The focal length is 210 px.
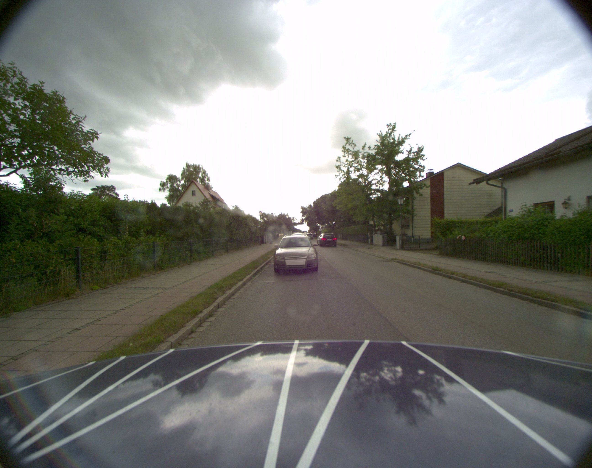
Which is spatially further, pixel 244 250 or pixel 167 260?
pixel 244 250

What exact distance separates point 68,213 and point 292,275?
23.8 ft

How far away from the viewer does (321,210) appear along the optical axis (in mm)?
52249

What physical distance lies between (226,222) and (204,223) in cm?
383

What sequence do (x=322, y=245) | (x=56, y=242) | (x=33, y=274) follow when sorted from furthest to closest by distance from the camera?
(x=322, y=245)
(x=56, y=242)
(x=33, y=274)

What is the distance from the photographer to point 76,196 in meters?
6.82

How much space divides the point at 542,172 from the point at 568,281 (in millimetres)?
8304

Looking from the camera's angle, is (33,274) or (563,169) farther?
(563,169)

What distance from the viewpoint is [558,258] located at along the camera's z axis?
639cm

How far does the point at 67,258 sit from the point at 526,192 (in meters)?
19.7

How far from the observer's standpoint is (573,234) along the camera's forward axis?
6.03 m

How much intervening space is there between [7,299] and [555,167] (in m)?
19.4

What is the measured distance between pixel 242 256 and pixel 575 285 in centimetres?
1380

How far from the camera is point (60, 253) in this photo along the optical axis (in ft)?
17.4

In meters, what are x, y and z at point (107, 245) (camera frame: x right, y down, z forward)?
(-5.88, 0.30, 6.45)

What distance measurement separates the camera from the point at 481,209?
74.2 feet

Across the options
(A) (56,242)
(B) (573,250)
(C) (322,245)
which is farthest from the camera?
(C) (322,245)

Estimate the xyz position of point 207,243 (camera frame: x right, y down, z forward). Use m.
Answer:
(-5.54, 0.41, 12.84)

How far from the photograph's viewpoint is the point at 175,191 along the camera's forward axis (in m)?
43.9

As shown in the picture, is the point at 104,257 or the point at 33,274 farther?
the point at 104,257

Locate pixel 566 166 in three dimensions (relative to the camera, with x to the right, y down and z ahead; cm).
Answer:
(1258, -325, 972)

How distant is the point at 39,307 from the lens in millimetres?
4100

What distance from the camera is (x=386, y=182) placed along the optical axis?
80.7 ft
